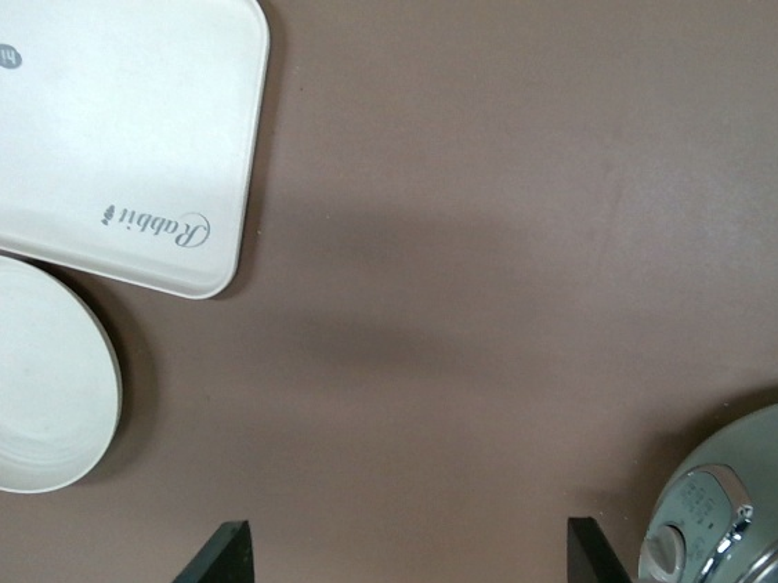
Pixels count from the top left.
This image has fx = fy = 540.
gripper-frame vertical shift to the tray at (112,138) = 7.0 inches up
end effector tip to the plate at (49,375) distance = 16.6 inches
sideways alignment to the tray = 9.2 inches to the left
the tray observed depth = 15.5 inches
